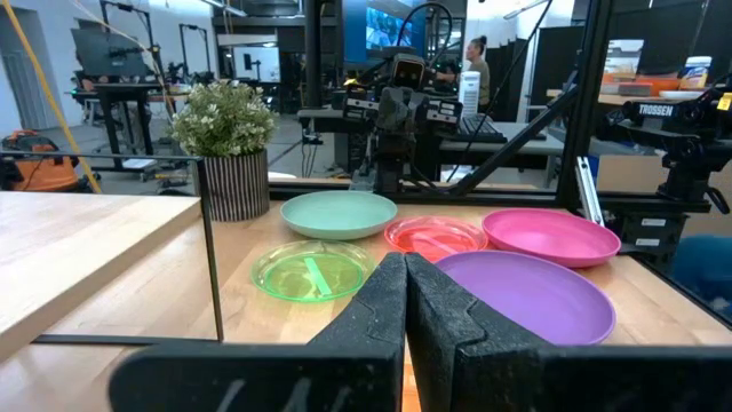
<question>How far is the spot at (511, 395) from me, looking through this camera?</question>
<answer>0.041 metres</answer>
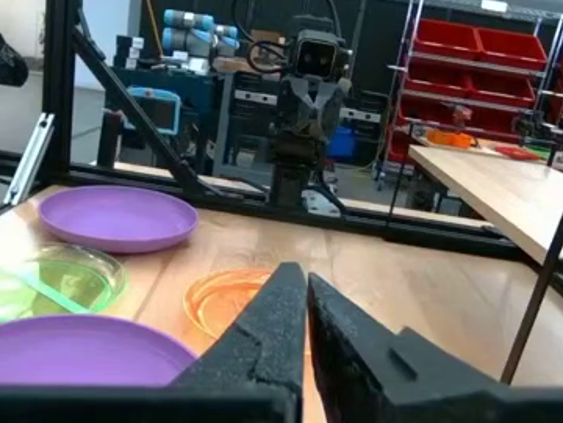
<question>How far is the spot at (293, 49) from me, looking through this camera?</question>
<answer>0.620 metres</answer>
